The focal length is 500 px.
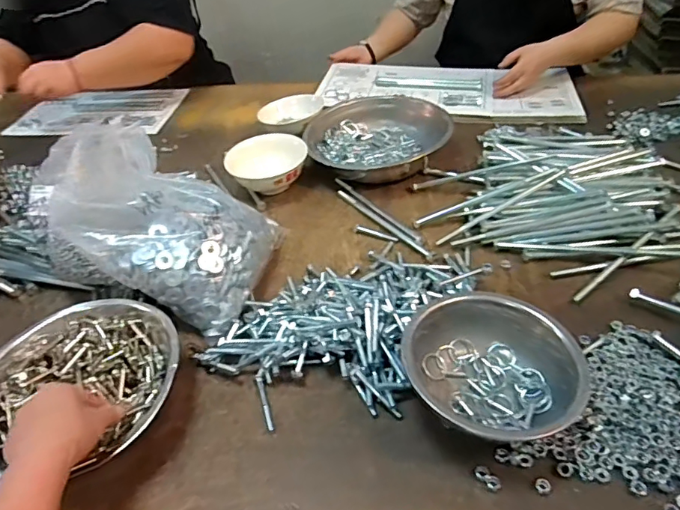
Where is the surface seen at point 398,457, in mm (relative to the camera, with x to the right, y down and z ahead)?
(59, 204, 505)

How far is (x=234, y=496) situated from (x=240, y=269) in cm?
26.7

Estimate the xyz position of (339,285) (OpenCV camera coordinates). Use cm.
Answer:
(-0.1, 3.9, 63.9)

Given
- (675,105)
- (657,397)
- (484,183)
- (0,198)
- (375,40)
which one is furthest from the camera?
(375,40)

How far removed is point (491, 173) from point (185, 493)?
645 mm

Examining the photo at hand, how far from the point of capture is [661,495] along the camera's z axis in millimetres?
460

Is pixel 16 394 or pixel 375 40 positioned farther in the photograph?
pixel 375 40

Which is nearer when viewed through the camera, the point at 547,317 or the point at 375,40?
the point at 547,317

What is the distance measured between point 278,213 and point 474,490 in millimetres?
523

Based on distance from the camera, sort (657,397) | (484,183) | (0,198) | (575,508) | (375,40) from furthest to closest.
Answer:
(375,40) > (0,198) > (484,183) > (657,397) > (575,508)

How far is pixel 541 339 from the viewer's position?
0.54 m

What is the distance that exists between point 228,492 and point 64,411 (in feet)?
0.56

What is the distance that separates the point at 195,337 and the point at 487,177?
51.8cm

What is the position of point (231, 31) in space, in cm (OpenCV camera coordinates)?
(-46.1, -94.8, 210.7)

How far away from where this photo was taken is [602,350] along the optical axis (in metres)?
0.58

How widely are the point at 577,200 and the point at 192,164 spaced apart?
0.69 meters

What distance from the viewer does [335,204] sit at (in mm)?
844

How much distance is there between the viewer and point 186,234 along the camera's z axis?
0.61 m

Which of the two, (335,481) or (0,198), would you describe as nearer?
(335,481)

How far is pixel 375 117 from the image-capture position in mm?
976

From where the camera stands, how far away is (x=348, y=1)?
1906mm

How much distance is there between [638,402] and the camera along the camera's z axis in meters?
0.52

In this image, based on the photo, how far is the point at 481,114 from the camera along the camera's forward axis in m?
1.04
